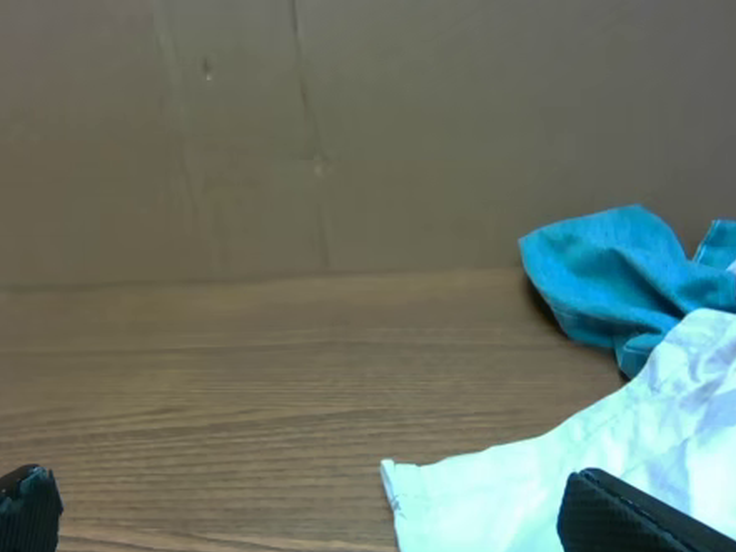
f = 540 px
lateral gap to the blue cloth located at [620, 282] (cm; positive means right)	+25.4
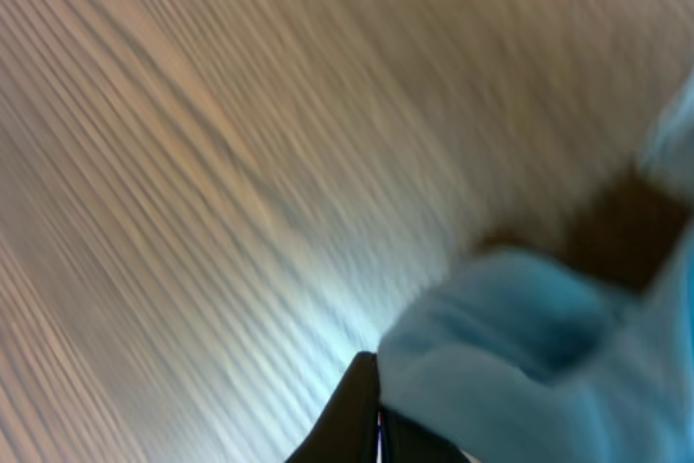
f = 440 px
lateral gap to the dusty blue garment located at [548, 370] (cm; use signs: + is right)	+4.5
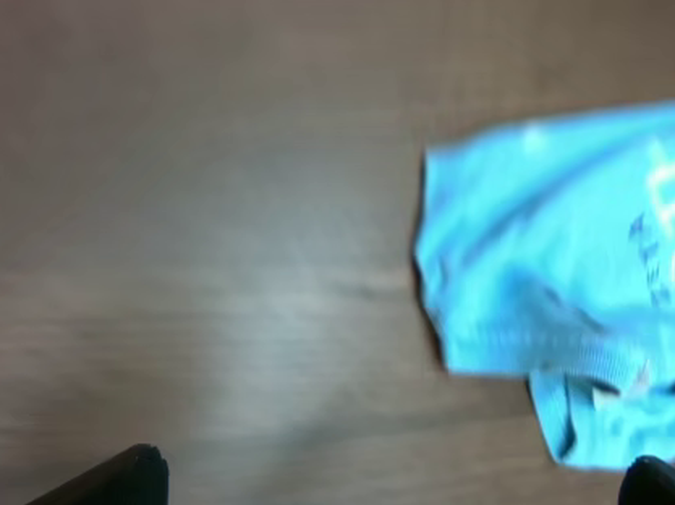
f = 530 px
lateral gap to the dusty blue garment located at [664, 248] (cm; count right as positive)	+15.7
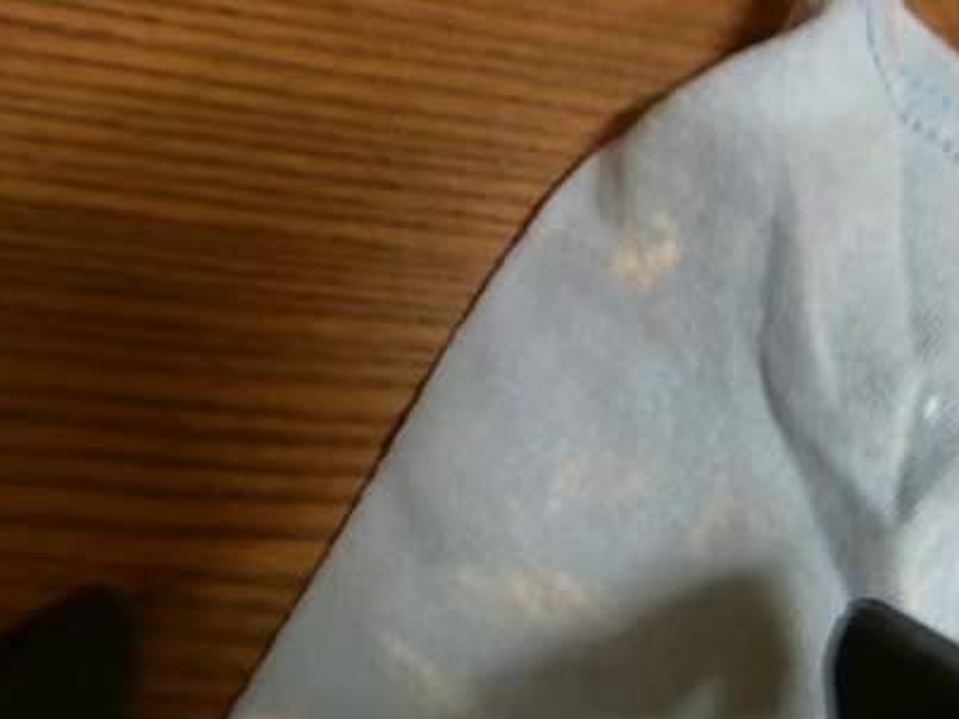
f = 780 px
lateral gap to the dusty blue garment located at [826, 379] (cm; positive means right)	+4.8
